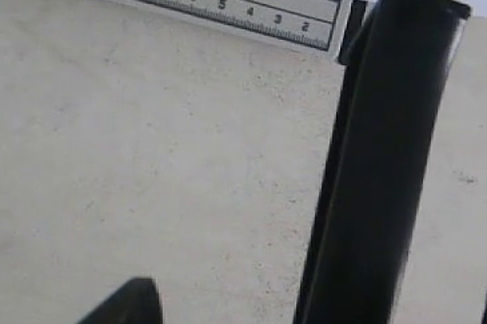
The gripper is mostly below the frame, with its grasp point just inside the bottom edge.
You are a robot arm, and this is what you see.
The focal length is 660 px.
Q1. For the fingers to point straight at the cutter blade located at (x=363, y=258), how much horizontal and vertical travel is needed (metres)? Tell me briefly.
A1. 0.006 metres right and 0.023 metres up in the gripper frame.

Q2. what is distance of the cutter blade located at (x=363, y=258) to the camera
Report lengths in metres. Tell me briefly.
A2. Around 0.096 metres.

